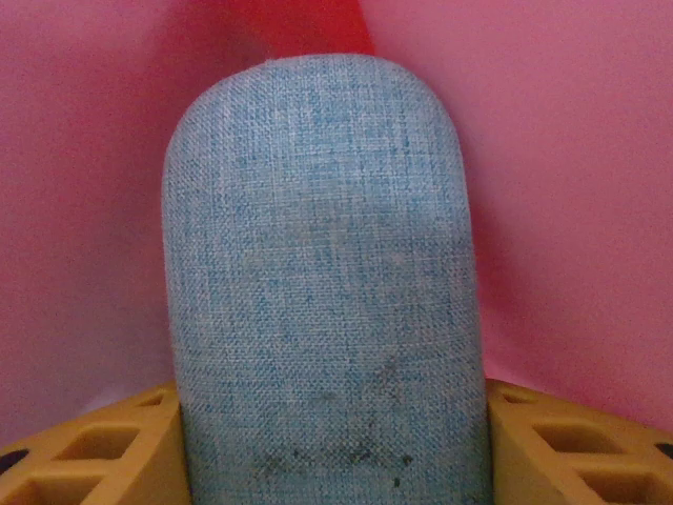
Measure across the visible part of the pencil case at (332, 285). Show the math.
Physical size ≈ 5.5 cm
Edge pixels: (168, 299), (474, 274)
Size in pixels = √((474 − 168)² + (299 − 274)²) = 307 px
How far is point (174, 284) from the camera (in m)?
0.073
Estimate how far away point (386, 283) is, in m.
0.066
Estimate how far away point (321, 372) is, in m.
0.066
